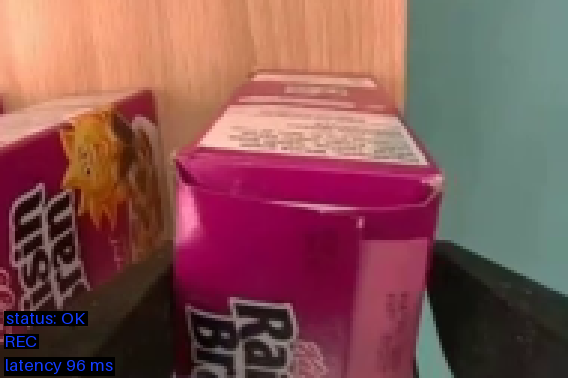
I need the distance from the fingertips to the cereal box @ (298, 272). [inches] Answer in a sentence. The fingertips are 1.1 inches from the cereal box @ (298, 272).
